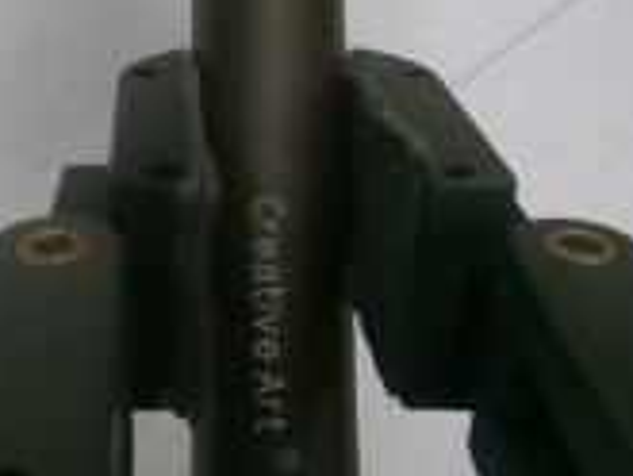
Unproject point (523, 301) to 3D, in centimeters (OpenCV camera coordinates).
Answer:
(1.8, 0.6, 7.8)

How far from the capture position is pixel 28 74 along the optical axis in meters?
0.169

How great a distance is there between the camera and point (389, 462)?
16.8 cm

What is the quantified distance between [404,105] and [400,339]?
0.027 metres

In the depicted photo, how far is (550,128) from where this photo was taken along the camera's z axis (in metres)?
0.200

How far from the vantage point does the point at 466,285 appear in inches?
3.39

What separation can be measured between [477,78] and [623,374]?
14.1 centimetres

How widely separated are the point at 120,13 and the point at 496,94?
8.9cm

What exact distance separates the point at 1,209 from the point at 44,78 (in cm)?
3.0

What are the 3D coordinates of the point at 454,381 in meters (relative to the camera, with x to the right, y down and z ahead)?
(0.014, 0.015, 0.090)

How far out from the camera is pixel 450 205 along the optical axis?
0.082 m

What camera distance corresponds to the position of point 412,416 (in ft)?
0.563

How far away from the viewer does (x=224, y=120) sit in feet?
0.321

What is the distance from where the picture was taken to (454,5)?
0.668 feet

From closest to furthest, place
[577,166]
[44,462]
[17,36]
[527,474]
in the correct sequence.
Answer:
[44,462], [527,474], [17,36], [577,166]

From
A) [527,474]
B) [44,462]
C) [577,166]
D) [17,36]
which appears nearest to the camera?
[44,462]

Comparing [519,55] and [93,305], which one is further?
[519,55]

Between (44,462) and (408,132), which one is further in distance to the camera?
(408,132)

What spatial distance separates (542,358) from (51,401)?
0.134 ft

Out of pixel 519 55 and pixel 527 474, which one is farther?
pixel 519 55

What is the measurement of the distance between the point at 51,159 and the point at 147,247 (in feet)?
0.309

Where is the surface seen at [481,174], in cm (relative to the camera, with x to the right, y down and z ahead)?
(1.6, -0.6, 8.4)

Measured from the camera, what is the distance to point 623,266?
0.080 metres
